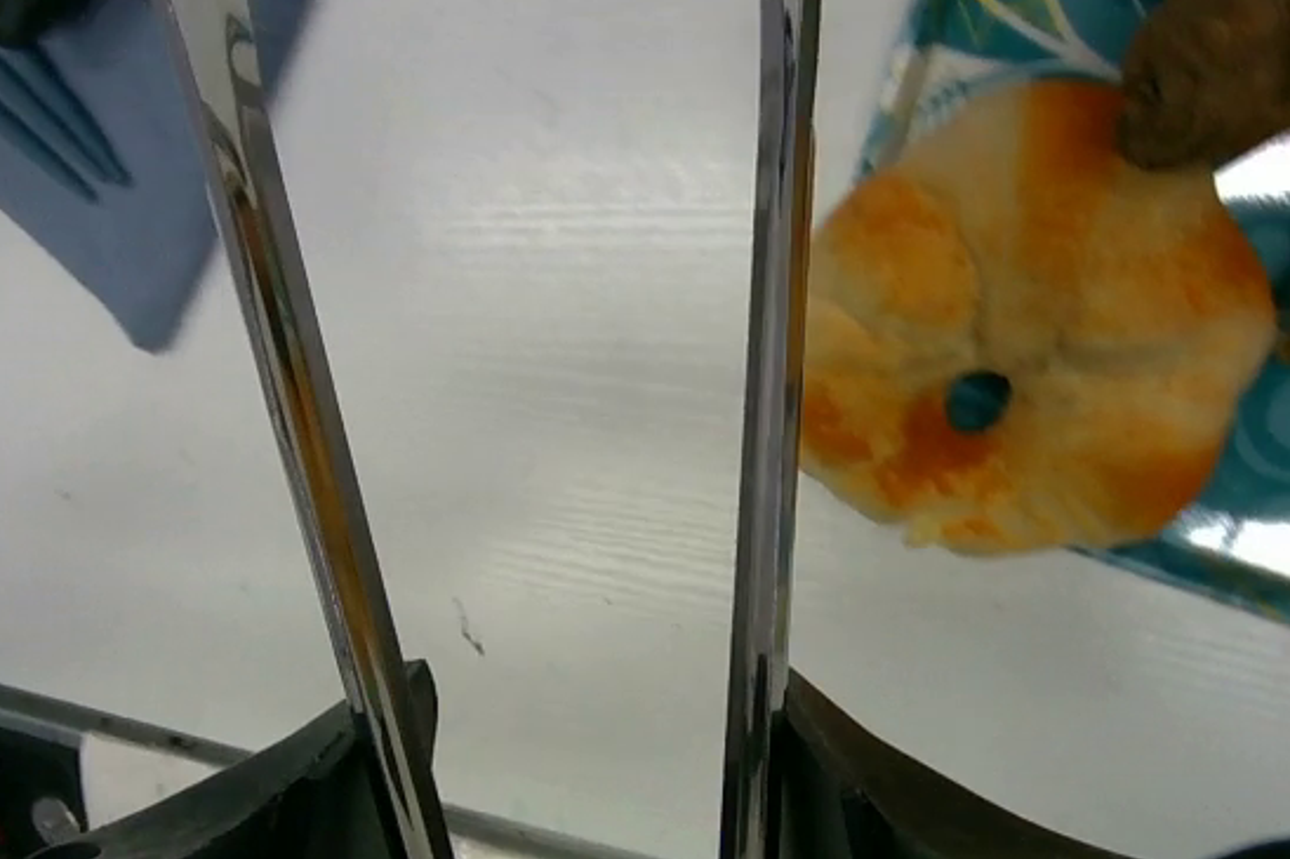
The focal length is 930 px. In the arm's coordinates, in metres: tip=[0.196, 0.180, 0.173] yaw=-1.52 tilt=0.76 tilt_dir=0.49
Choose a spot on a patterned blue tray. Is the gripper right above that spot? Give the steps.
Patterned blue tray: at (1272, 547)
Going straight down, the gripper lands at: (791, 525)
Error right in the image ≈ 0.124 m
Error up in the image ≈ 0.001 m
Image right, in the arm's axes = (cos(yaw), sin(yaw)) = (cos(-1.52), sin(-1.52)) = (0.051, -0.999)
Image up, in the arm's axes = (-sin(yaw), cos(yaw)) = (0.999, 0.051)
Move = error right * image right + error up * image up = 0.124 * (0.051, -0.999) + 0.001 * (0.999, 0.051) = (0.007, -0.124) m
New position = tip + move = (0.196, 0.180) + (0.007, -0.124) = (0.203, 0.056) m
Distance to move = sqrt(0.007^2 + (-0.124)^2) = 0.124 m
Lined up (within 0.02 m)? 0.124 >= 0.02, so no
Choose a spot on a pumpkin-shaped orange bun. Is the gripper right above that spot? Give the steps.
Pumpkin-shaped orange bun: at (1044, 314)
Going straight down, the gripper lands at: (791, 525)
Error right in the image ≈ 0.066 m
Error up in the image ≈ 0.058 m
Image right, in the arm's axes = (cos(yaw), sin(yaw)) = (cos(-1.52), sin(-1.52)) = (0.051, -0.999)
Image up, in the arm's axes = (-sin(yaw), cos(yaw)) = (0.999, 0.051)
Move = error right * image right + error up * image up = 0.066 * (0.051, -0.999) + 0.058 * (0.999, 0.051) = (0.061, -0.063) m
New position = tip + move = (0.196, 0.180) + (0.061, -0.063) = (0.257, 0.117) m
Distance to move = sqrt(0.061^2 + (-0.063)^2) = 0.088 m
Lined up (within 0.02 m)? 0.088 >= 0.02, so no
